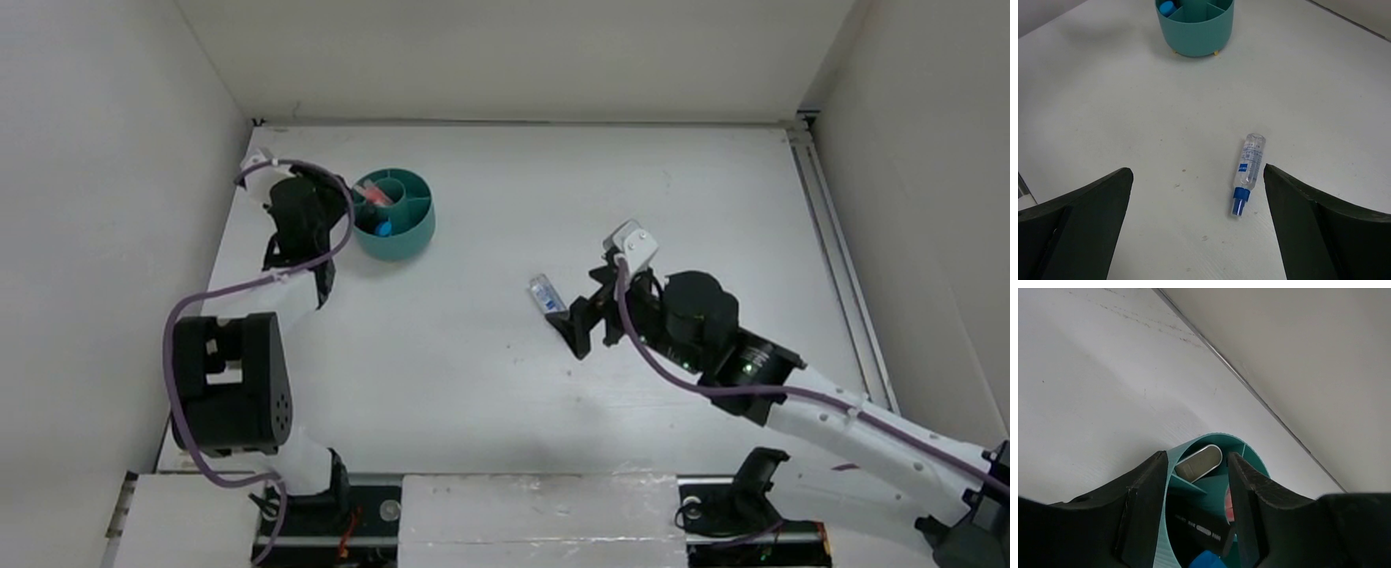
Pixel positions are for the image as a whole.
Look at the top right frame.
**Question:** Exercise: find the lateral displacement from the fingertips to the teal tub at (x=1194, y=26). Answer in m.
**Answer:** 0.013 metres to the left

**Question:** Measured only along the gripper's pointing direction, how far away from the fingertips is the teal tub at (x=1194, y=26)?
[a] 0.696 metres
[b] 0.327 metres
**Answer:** [b]

